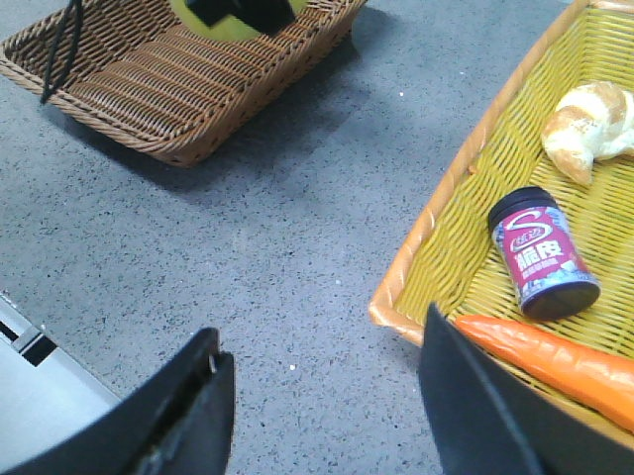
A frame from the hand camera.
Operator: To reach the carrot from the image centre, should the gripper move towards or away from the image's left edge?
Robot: away from
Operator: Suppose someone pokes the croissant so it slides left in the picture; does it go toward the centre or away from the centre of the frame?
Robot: toward the centre
